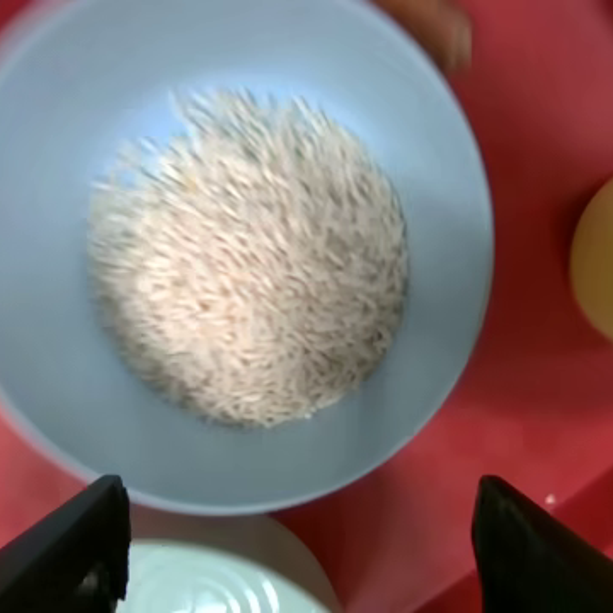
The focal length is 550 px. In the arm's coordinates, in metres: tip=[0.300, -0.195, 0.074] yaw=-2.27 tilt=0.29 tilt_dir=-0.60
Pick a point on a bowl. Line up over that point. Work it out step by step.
Bowl: pixel (79, 75)
Going straight down, the gripper lands at: (308, 396)
Error right in the picture ≈ -0.051 m
Error up in the picture ≈ 0.080 m
Picture right, in the arm's axes = (cos(yaw), sin(yaw)) = (cos(-2.27), sin(-2.27)) = (-0.644, -0.765)
Picture up, in the arm's axes = (-sin(yaw), cos(yaw)) = (0.765, -0.644)
Move = error right * picture right + error up * picture up = -0.051 * (-0.644, -0.765) + 0.080 * (0.765, -0.644) = (0.094, -0.013) m
New position = tip + move = (0.300, -0.195) + (0.094, -0.013) = (0.394, -0.208) m
Distance to move = sqrt(0.094^2 + (-0.013)^2) = 0.095 m
Lined up to begin with (within 0.02 m)? 0.095 >= 0.02, so no
